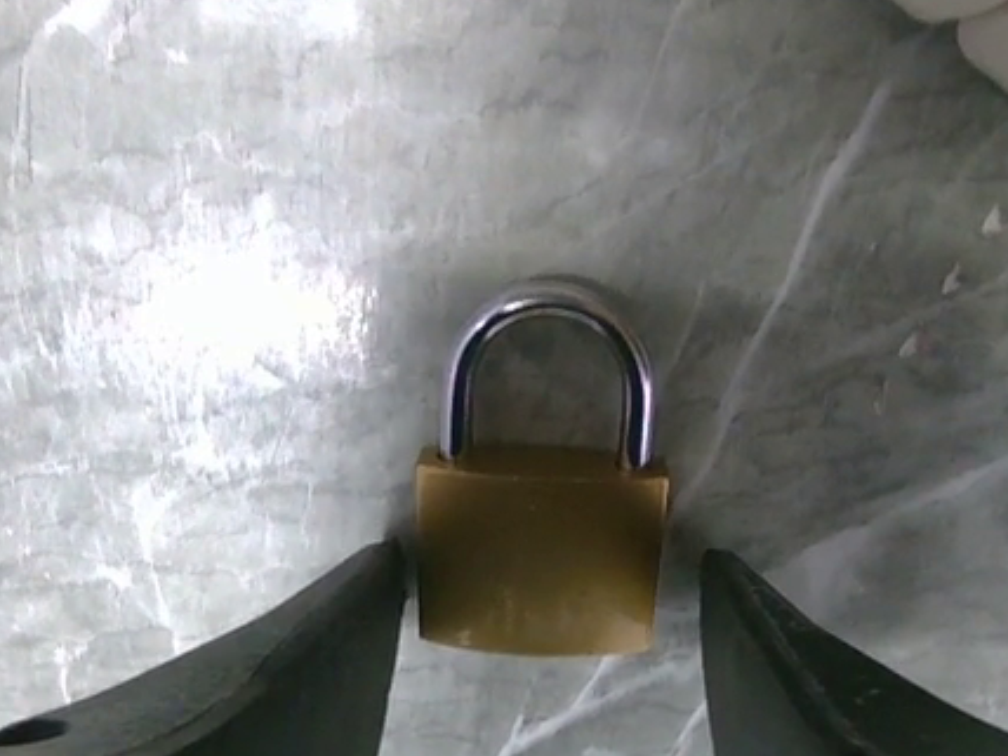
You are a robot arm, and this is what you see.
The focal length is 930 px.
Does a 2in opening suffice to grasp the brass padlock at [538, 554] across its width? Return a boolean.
true
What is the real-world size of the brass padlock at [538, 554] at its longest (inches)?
2.2in
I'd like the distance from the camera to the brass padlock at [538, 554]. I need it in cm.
13.7cm
